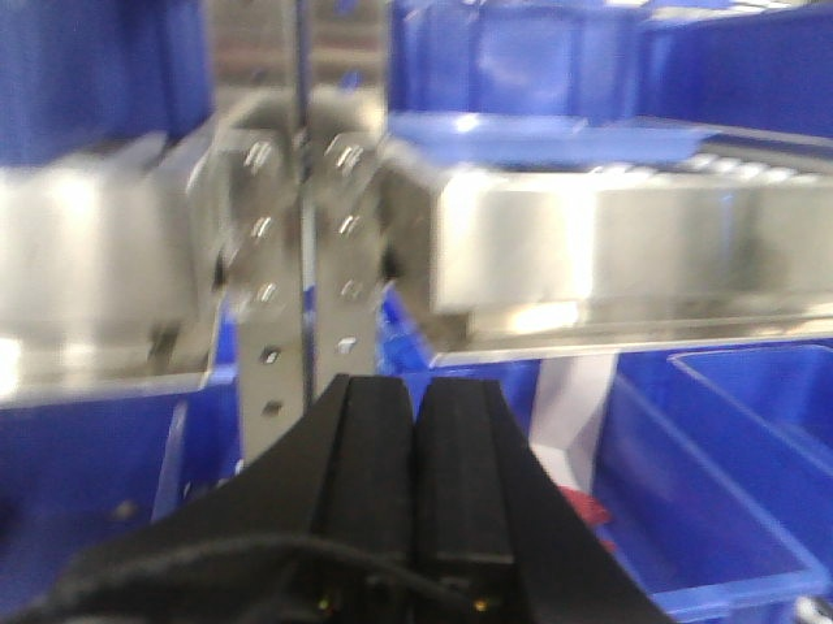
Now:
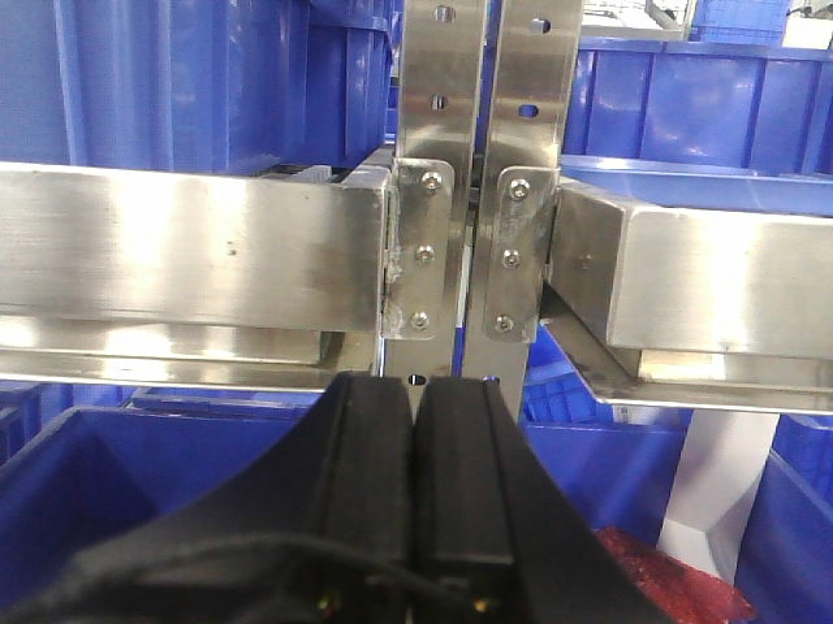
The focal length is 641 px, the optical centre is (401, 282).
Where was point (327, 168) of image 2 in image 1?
[162, 141]
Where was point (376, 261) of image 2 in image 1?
[195, 258]
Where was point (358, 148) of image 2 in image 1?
[197, 118]
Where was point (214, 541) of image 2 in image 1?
on the gripper
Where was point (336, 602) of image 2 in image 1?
on the gripper
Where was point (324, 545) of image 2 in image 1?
on the gripper
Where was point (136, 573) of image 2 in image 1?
on the gripper
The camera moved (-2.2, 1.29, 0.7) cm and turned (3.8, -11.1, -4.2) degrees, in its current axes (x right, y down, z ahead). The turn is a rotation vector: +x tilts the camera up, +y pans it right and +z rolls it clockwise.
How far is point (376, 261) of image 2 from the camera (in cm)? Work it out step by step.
In image 1: (195, 258)
Lens distortion: small
Without the rotation = (195, 258) rotated by (-3.8, 11.1, 4.2) degrees = (326, 291)
Disparity in x = 326 - 376 = -50 px
Pixels from centre = 326 - 401 = -75 px
Depth = (focal length * move right - pixels from centre * move ahead) / disparity = (641 * (-2.2) - (-75) * 0.7) / (-50) = (-1410.2 - (-52.5)) / (-50) = -1357.7 / (-50) = 27.2 cm
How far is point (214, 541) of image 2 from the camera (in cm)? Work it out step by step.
In image 1: it moves with the camera, so can't triangulate
Depth: about 6.3 cm
